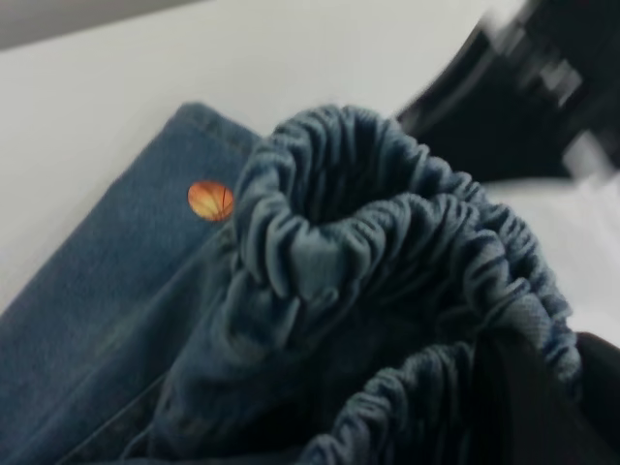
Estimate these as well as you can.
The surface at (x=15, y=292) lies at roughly 32 cm from the camera.
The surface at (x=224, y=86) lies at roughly 42 cm from the camera.
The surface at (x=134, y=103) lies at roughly 39 cm from the camera.
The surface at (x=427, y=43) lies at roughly 51 cm from the camera.
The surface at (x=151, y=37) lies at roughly 42 cm from the camera.
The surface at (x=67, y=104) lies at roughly 38 cm from the camera.
